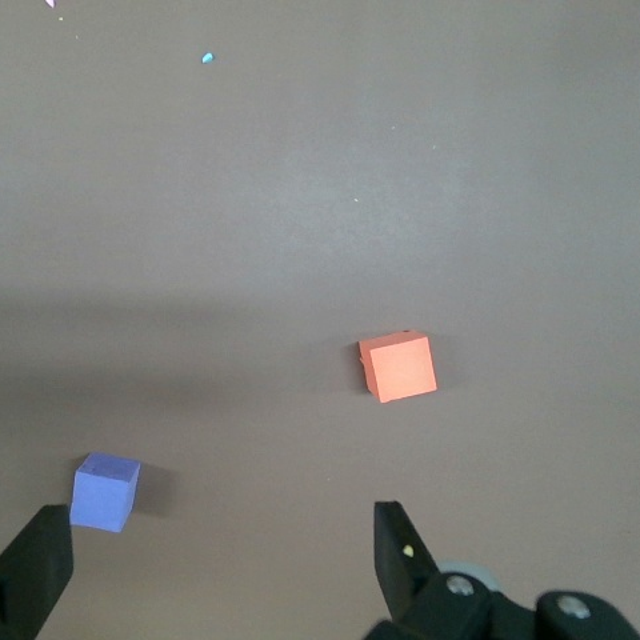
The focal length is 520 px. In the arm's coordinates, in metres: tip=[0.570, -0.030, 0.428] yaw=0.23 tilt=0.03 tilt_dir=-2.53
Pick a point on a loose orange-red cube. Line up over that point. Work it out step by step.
Loose orange-red cube: at (399, 367)
Spot straight below the gripper: (254, 326)
Error right in the picture: about 0.151 m
Error up in the picture: about -0.036 m
Picture right, in the arm's axes = (cos(yaw), sin(yaw)) = (cos(0.23), sin(0.23)) = (0.974, 0.228)
Picture up, in the arm's axes = (-sin(yaw), cos(yaw)) = (-0.228, 0.974)
Move = error right * picture right + error up * picture up = 0.151 * (0.974, 0.228) + (-0.036) * (-0.228, 0.974) = (0.155, -0.001) m
Goal = tip + move = (0.570, -0.030) + (0.155, -0.001) = (0.725, -0.031) m
Length of the move = sqrt(0.155^2 + (-0.001)^2) = 0.155 m
Already lined up (within 0.02 m)? 0.155 >= 0.02, so no
